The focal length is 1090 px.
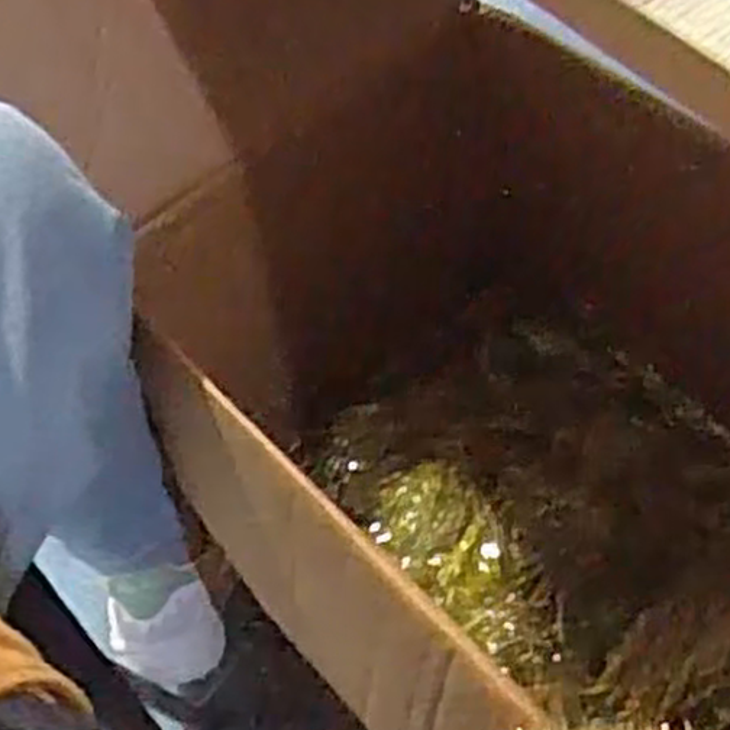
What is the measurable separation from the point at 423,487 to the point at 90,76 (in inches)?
14.07

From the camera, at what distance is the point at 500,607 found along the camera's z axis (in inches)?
28.54

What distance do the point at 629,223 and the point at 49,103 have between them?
0.443 metres

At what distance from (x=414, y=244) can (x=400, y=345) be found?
0.306 feet

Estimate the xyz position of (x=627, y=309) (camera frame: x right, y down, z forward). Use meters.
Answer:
(0.219, -0.047, 0.893)

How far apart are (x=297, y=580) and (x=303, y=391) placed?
36.5cm

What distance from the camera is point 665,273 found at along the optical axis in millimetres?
858

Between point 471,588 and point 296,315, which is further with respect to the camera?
point 296,315

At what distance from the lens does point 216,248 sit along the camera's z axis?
913 millimetres

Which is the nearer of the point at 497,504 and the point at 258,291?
the point at 497,504

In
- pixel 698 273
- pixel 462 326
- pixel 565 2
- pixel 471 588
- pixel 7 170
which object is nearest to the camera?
pixel 565 2

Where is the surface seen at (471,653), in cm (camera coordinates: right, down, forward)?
(5.2, 13.9, 52.6)

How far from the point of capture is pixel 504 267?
0.910 m

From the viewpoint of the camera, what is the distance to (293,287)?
96.9cm

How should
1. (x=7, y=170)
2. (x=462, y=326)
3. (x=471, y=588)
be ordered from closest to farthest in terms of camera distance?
(x=7, y=170), (x=471, y=588), (x=462, y=326)

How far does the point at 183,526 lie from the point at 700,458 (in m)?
0.406

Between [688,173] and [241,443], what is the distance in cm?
41.5

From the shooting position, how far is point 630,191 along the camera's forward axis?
0.838 m

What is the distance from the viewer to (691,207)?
821 mm

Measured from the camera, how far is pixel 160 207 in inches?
27.58

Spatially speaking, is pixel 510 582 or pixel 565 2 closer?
pixel 565 2

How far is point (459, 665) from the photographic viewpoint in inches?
20.80

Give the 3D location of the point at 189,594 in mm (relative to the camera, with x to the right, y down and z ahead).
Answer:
(-136, 179, 869)
